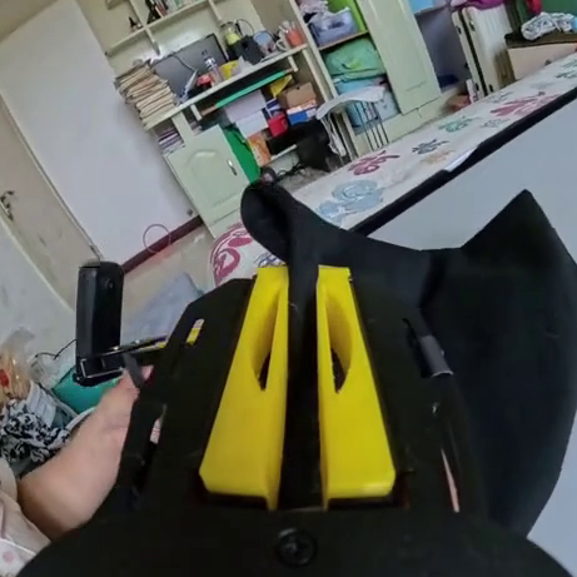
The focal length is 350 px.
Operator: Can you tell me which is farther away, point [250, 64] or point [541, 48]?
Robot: Point [250, 64].
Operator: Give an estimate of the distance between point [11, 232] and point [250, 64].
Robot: Approx. 2.52 m.
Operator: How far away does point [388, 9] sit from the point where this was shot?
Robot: Approx. 2.70 m.
